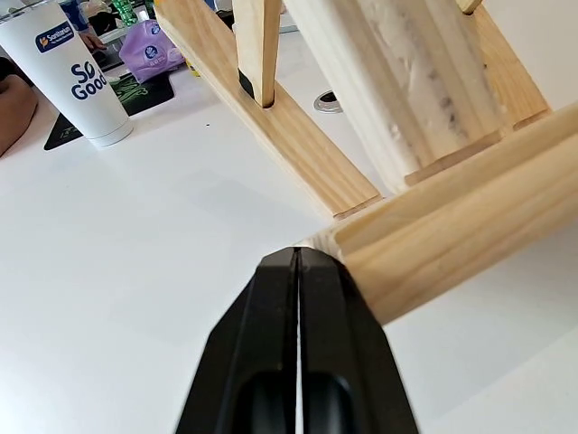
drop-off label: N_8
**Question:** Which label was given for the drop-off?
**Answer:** N_8

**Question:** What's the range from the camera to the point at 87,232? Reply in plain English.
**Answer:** It's 0.286m away.

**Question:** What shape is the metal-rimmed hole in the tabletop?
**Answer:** round

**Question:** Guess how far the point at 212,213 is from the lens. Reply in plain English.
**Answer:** 0.263m.

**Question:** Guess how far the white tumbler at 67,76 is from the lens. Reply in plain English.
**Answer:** Roughly 0.348m from the viewpoint.

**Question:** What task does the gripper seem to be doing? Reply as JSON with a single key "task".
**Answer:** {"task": "handling a piece of wood"}

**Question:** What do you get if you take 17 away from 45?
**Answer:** 45 minus 17 is 28.

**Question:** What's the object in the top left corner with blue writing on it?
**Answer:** It's a white cup with blue lettering.

